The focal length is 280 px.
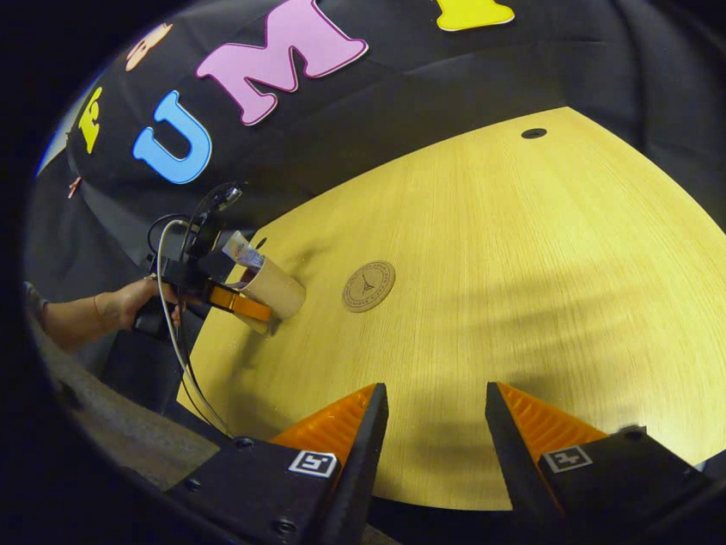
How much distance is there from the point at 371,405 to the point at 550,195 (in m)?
0.354

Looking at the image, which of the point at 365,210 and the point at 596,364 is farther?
the point at 365,210

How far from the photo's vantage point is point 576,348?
169mm

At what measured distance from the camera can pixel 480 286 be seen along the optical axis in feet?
0.922

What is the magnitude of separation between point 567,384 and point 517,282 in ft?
0.437

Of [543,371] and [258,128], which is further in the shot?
[258,128]

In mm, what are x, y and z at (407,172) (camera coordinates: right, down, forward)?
(95, -262, 591)

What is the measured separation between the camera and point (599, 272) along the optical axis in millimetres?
191

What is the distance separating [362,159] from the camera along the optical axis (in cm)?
69.0

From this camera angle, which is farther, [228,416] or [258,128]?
[258,128]

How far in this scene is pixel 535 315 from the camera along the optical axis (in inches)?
8.48

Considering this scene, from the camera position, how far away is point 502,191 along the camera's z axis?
1.179 feet

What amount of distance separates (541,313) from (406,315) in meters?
0.158

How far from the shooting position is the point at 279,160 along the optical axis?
27.65 inches

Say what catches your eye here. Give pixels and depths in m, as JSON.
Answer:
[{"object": "pale wood-grain desktop", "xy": [558, 295], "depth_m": 0.210}]

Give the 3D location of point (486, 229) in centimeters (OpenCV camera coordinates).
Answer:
(16.1, -6.6, 33.1)

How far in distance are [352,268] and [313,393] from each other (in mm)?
235

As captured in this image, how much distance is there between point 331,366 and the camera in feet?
1.136
